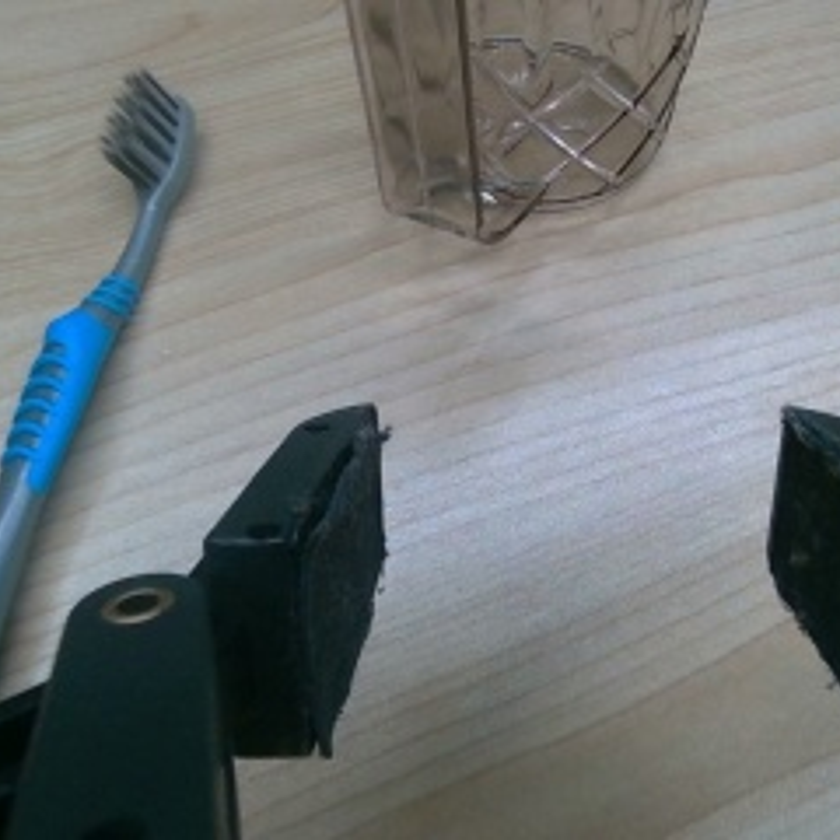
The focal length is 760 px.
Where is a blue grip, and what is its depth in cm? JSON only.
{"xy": [82, 334], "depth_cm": 14.6}
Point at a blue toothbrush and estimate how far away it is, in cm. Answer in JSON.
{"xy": [148, 145], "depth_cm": 17.2}
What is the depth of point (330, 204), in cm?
18.2
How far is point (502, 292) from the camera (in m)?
0.17
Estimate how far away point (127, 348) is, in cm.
15.8
